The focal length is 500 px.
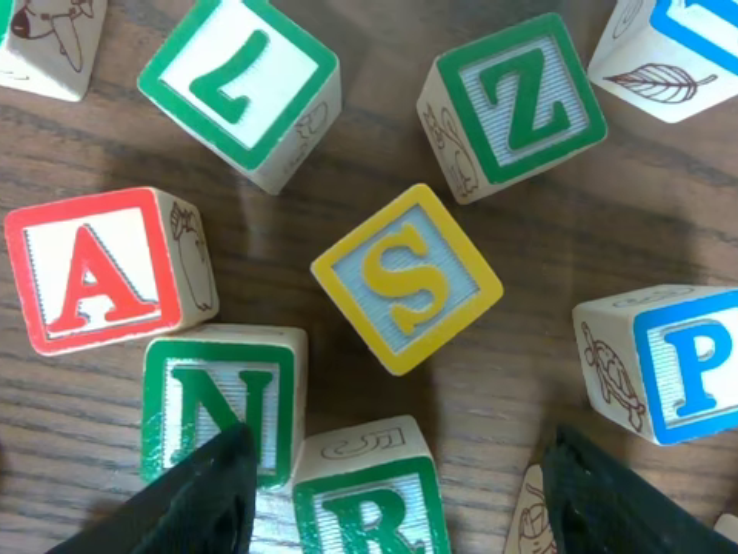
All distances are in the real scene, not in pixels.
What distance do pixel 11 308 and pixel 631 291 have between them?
0.535 feet

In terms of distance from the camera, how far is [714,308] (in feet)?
0.347

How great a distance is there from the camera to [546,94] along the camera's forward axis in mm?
105

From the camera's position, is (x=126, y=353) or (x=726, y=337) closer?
(x=726, y=337)

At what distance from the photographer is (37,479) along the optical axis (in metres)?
0.130

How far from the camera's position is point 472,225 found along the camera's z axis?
134mm

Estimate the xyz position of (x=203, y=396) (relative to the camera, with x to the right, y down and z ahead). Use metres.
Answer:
(-0.033, 0.024, 0.101)

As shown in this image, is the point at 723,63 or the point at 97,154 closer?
the point at 723,63

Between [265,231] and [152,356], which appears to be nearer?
[152,356]

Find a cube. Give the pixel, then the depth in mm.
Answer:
(96, 270), 100 mm

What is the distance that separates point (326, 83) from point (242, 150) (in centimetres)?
2.2

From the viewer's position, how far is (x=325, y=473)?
104mm

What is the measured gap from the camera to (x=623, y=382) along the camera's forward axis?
4.49 inches

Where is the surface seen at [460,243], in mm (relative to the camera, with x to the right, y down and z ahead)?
(19, -7, 103)

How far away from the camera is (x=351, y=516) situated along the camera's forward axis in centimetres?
10.3

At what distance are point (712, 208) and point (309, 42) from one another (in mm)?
119

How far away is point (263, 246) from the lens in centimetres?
13.2

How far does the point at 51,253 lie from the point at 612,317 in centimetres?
12.0
